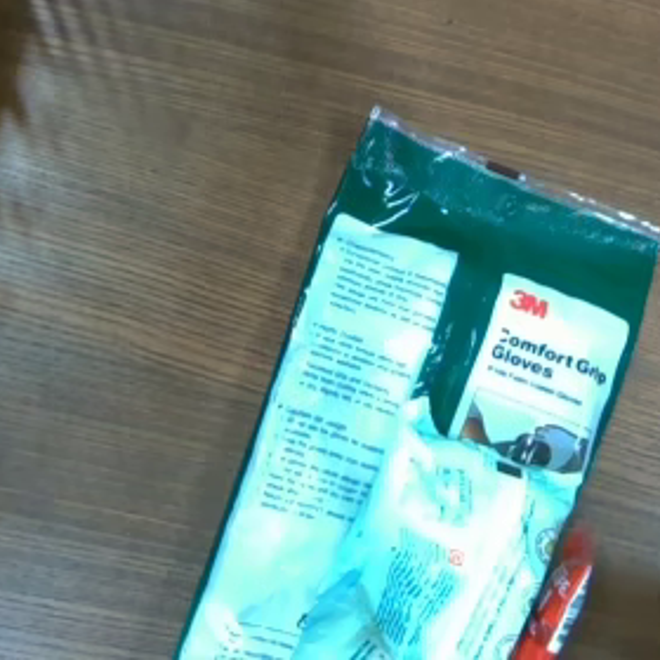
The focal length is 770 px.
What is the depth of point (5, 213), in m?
0.298
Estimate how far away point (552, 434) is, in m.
0.300
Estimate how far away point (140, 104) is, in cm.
31.0
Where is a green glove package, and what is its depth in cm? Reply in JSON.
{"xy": [467, 314], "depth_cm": 30.0}
